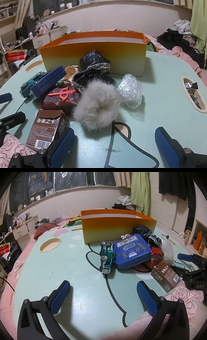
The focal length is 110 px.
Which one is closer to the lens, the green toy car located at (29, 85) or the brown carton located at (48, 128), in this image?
brown carton
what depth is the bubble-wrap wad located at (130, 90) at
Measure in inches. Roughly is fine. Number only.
5
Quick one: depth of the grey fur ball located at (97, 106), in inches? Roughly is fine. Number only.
4
